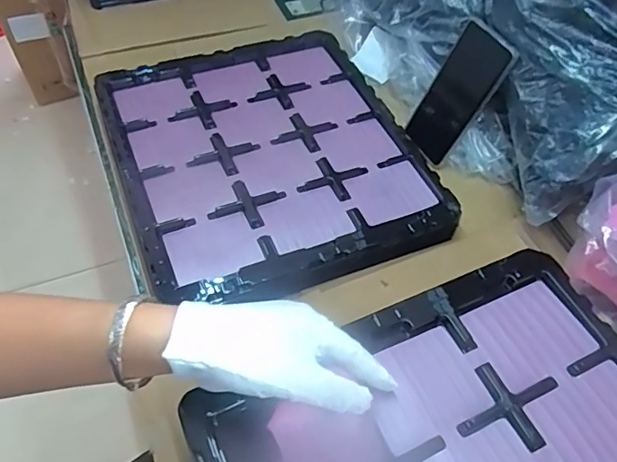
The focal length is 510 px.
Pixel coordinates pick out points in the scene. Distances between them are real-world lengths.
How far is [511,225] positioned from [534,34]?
0.21 meters

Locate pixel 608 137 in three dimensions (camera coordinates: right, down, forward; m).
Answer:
(0.302, -0.094, 0.518)

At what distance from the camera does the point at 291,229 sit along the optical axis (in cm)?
55.0

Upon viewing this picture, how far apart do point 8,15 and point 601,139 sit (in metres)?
1.60

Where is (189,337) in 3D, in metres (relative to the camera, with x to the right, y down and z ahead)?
(-0.073, 0.065, 0.315)

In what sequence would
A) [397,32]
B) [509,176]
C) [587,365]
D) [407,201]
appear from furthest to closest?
[397,32]
[509,176]
[407,201]
[587,365]

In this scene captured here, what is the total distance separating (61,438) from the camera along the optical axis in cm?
55.4

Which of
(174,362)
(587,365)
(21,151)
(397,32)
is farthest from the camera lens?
(21,151)

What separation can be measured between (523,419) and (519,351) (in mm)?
55

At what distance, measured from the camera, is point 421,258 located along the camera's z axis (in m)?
0.56

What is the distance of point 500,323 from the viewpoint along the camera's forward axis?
0.43 metres

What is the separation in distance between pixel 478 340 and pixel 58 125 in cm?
166.5

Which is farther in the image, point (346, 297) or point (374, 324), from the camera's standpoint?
point (346, 297)

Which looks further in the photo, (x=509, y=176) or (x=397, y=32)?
(x=397, y=32)

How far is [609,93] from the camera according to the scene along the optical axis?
1.682 ft

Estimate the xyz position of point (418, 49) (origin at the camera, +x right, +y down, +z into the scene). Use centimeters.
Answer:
(14.6, -24.1, 68.2)

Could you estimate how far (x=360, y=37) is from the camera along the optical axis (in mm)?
766

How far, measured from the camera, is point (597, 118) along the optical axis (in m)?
0.52

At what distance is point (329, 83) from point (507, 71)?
233 mm

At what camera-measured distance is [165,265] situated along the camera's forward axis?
0.51 metres

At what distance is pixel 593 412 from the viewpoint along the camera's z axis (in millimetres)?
389

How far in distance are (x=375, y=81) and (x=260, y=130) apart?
0.700ft

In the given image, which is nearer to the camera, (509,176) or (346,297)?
(346,297)
